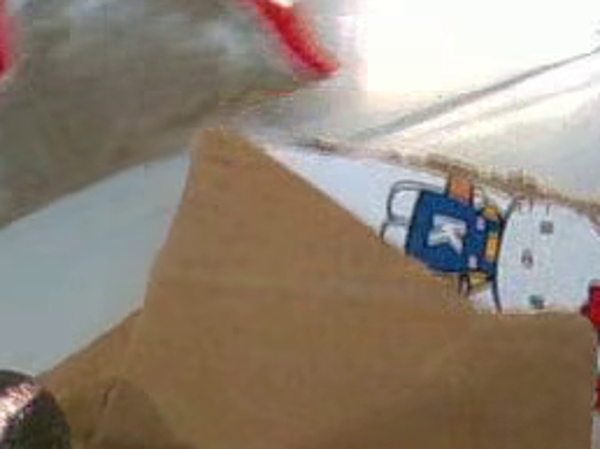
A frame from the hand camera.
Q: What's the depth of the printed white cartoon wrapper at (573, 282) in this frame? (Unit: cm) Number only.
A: 12.6
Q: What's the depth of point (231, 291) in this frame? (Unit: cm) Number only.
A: 12.3
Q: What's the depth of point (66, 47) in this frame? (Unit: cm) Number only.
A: 17.4
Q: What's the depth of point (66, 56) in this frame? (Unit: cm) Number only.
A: 17.4
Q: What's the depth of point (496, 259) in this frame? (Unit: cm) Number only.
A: 12.8
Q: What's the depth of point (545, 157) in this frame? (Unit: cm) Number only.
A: 19.4
